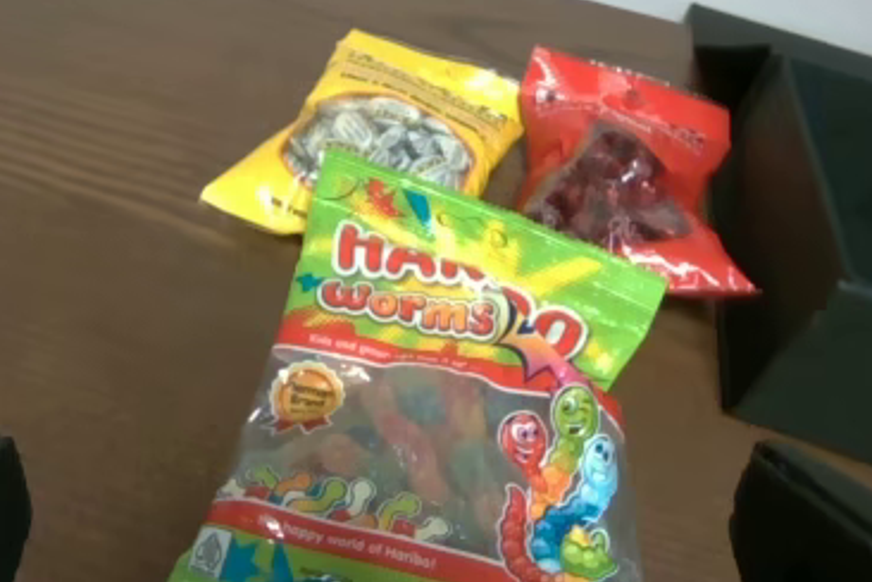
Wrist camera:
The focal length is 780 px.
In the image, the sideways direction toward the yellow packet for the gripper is right.
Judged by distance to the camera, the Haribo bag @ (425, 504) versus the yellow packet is closer.
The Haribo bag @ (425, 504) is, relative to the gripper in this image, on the right.
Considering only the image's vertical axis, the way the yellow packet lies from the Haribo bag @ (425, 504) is up.
